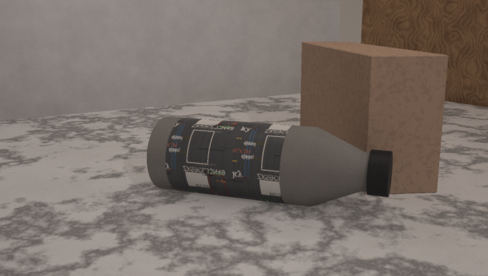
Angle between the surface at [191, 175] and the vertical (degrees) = 14
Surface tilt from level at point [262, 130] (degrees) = 22
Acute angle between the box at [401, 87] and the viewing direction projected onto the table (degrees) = 4
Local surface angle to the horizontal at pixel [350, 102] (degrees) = 90
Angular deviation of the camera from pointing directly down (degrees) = 77
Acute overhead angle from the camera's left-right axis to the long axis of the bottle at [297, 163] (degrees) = 21
